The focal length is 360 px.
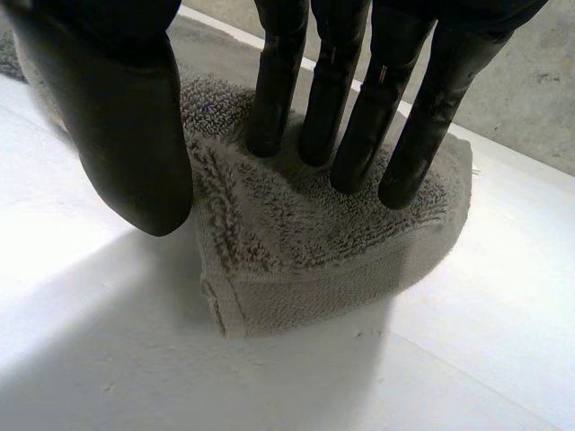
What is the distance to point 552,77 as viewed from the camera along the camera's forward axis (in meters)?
0.505

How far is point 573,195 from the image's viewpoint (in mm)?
460

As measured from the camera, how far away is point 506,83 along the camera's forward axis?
52.9 centimetres

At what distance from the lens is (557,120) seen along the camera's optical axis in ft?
1.713

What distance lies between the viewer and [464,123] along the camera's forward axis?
1.874 ft

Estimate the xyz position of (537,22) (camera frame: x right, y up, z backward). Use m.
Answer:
(0.353, 0.264, -0.489)

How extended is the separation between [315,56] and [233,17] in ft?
0.586

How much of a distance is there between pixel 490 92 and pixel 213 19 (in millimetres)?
502

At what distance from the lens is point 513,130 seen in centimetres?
54.9

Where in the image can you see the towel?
[314,242]

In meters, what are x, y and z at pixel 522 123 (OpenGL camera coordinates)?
(0.367, 0.138, -0.541)

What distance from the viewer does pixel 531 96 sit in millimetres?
523

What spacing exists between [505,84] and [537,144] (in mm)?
106

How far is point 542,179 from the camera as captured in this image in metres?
0.482
